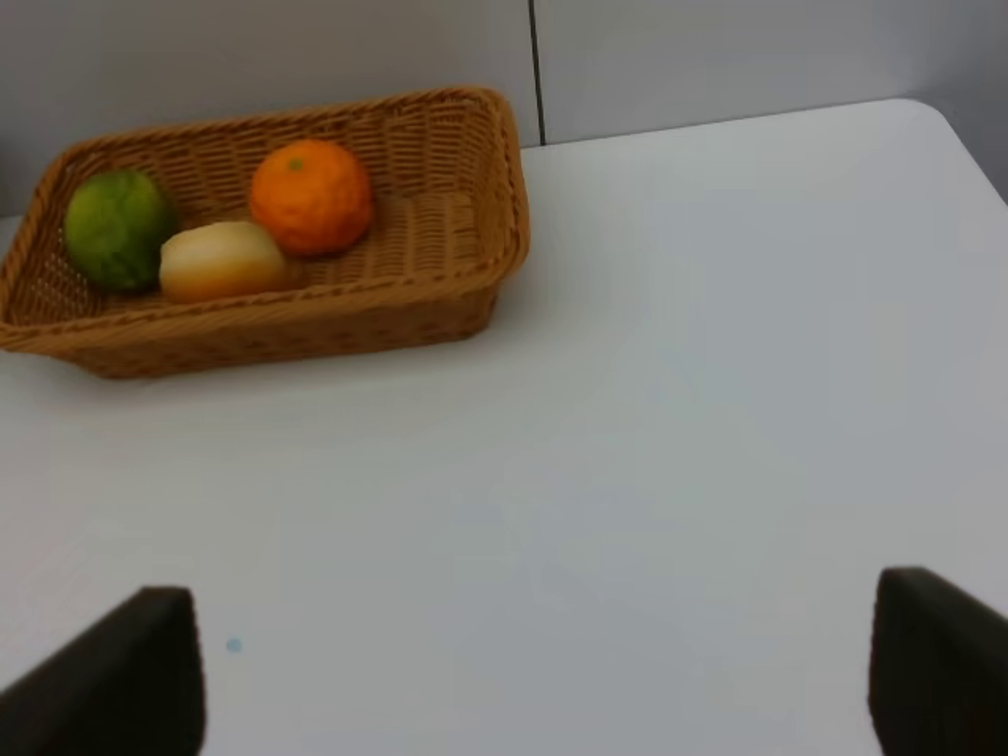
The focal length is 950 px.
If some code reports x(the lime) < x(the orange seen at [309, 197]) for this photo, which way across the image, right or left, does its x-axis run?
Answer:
Right.
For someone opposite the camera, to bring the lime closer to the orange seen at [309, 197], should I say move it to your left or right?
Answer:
Left.
